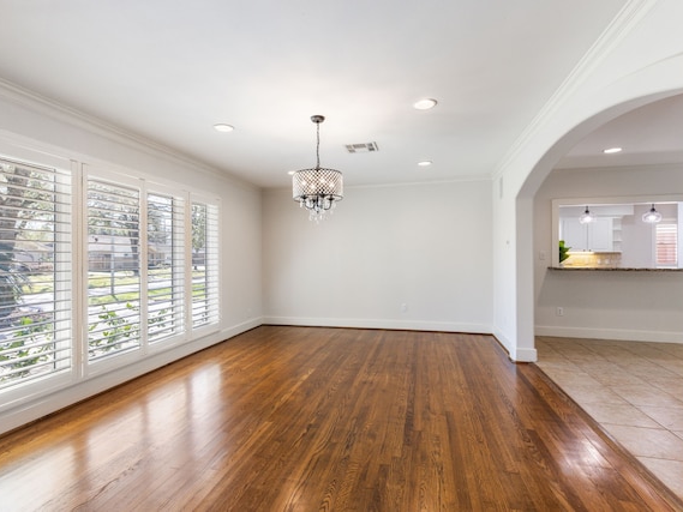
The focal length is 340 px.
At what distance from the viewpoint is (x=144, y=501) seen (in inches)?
70.5

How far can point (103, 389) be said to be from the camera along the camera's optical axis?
326cm

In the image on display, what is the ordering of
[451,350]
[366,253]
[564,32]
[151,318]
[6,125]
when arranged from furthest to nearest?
1. [366,253]
2. [451,350]
3. [151,318]
4. [6,125]
5. [564,32]

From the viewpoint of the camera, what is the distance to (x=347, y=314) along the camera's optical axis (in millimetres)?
6314

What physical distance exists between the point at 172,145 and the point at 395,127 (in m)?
2.61

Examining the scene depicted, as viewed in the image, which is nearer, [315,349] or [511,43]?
[511,43]

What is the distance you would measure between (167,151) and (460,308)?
5015 mm

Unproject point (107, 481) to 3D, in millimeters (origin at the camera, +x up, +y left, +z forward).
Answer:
(-1337, 1391, 1955)

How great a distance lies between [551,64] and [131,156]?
12.9 ft

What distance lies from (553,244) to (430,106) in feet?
12.3

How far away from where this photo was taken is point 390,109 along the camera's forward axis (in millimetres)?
3076

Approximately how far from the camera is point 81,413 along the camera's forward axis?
9.29 feet

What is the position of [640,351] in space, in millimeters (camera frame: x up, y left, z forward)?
(-1278, -3967, 4673)

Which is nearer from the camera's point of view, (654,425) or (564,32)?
(564,32)

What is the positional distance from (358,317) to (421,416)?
349 centimetres

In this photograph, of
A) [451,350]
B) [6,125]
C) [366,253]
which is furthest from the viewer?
[366,253]

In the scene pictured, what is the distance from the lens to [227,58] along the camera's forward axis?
2.23 m

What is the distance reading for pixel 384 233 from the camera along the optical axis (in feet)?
20.2

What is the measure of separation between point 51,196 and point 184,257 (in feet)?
5.60

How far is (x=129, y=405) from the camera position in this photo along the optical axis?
2975 mm

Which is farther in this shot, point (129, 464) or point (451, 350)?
point (451, 350)

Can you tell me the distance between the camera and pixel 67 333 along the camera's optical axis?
2872 mm

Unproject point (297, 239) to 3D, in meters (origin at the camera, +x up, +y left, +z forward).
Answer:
(0.33, 0.87, 6.50)
